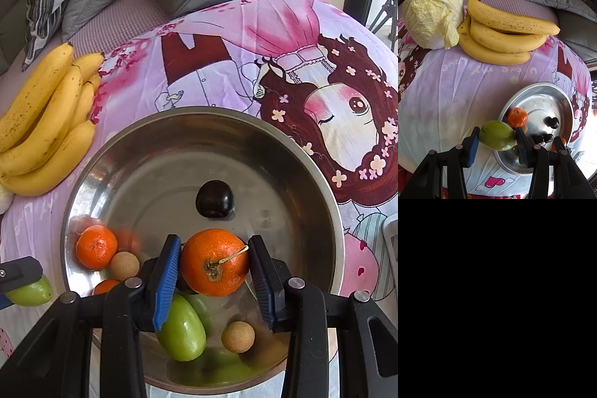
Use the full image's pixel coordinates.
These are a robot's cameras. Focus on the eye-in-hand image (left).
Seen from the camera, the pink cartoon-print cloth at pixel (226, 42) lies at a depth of 0.242 m.
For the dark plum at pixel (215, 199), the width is 0.029 m.
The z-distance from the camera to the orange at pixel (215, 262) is 0.103 m.
